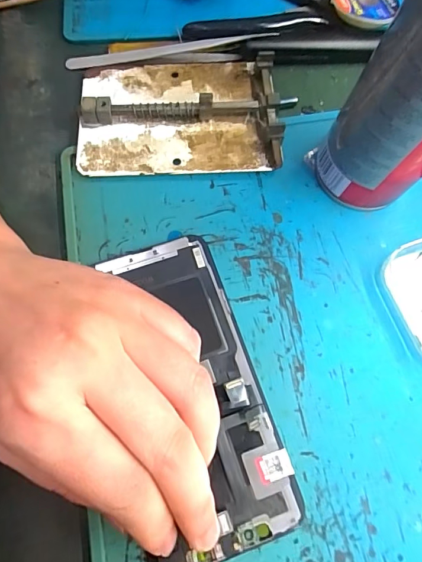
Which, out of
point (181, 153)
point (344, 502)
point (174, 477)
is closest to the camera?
point (174, 477)

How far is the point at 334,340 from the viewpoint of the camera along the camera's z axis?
210mm

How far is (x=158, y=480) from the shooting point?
151 mm

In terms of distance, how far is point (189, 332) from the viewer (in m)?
0.177

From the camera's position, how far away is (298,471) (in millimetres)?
194

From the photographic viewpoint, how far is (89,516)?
0.185 meters

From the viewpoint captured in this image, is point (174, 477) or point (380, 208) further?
point (380, 208)

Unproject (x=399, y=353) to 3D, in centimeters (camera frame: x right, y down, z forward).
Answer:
(9.2, 3.4, 21.0)

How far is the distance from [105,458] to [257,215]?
0.141 m

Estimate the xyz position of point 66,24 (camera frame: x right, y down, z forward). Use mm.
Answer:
(-95, -168, 245)

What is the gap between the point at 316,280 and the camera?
217 mm

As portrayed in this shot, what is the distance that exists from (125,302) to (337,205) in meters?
0.133

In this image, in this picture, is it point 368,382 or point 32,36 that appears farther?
point 32,36

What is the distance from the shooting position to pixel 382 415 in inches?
7.96

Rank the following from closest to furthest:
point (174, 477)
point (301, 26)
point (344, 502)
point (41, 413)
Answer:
1. point (41, 413)
2. point (174, 477)
3. point (344, 502)
4. point (301, 26)

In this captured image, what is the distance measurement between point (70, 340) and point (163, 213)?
0.102 metres

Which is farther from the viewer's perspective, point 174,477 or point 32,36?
point 32,36

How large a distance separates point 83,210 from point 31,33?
136mm

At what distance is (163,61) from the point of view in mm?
242

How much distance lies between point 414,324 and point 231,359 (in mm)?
94

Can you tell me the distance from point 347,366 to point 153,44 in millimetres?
220

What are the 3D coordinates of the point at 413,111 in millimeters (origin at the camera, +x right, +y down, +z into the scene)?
(76, -64, 151)

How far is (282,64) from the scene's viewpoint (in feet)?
0.823
